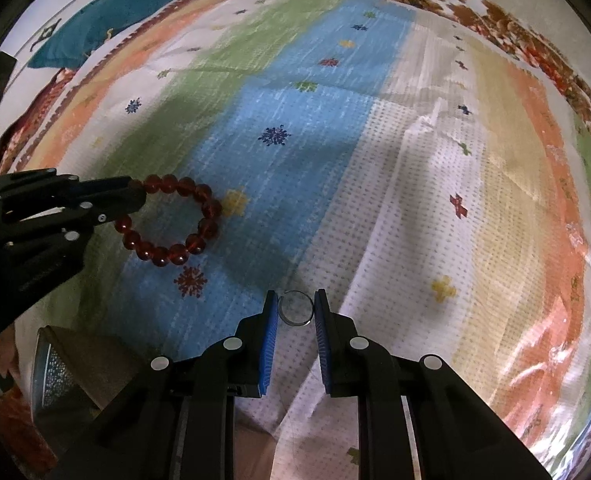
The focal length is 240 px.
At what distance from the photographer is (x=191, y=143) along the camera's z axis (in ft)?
0.563

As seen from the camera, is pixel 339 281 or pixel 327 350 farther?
pixel 339 281

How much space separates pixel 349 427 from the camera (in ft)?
0.343

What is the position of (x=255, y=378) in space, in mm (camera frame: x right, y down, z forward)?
(-13, 45, 68)

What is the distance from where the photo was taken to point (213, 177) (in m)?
0.160

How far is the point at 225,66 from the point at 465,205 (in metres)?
0.261

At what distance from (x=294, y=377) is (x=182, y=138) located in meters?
0.197

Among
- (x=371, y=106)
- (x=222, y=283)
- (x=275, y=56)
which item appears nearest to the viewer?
(x=222, y=283)

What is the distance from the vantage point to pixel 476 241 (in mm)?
129

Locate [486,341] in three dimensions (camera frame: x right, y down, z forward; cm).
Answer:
(12.7, 6.7, 11.1)

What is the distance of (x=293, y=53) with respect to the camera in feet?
0.653

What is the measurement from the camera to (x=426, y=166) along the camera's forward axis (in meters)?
0.144

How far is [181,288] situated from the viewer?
137 millimetres

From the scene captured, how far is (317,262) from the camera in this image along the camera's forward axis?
13.5cm

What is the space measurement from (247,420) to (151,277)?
11.1 cm

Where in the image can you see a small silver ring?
[296,306]

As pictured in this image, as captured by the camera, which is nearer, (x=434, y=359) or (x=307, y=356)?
(x=434, y=359)

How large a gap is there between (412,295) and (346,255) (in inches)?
1.80
